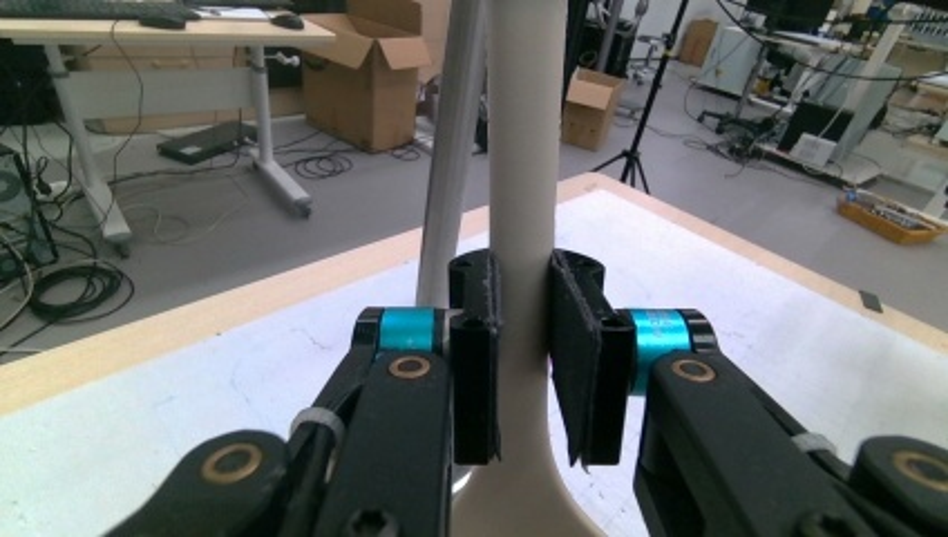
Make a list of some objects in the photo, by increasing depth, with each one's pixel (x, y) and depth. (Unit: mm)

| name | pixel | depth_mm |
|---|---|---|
| grey metal pole | [463, 66] | 188 |
| white desk | [90, 428] | 319 |
| black computer mouse | [177, 23] | 1250 |
| white desk | [81, 97] | 1503 |
| black tripod | [631, 155] | 1827 |
| cardboard box | [361, 88] | 2209 |
| orange tray | [857, 213] | 2588 |
| cardboard box | [591, 99] | 2700 |
| cardboard box | [913, 59] | 3114 |
| grey metal pole | [607, 43] | 3495 |
| cardboard box | [698, 39] | 5103 |

